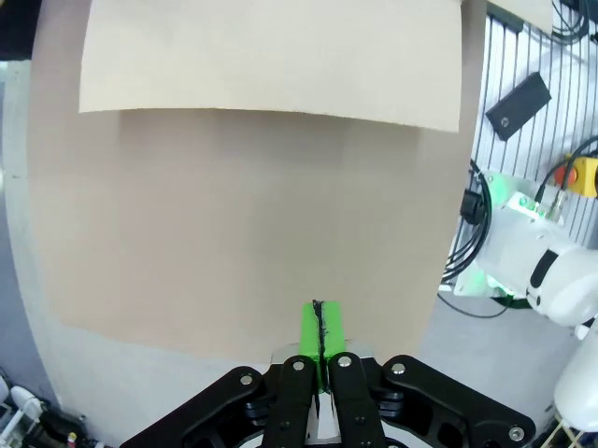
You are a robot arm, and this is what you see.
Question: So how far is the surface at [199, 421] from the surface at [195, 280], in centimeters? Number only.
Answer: 35.3

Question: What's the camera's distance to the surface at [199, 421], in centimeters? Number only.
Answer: 8.3

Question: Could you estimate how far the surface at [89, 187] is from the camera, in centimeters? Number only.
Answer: 38.0

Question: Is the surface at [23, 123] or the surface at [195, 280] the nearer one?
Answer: surface at [195, 280]

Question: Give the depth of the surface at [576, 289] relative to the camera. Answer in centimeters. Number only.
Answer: 30.9

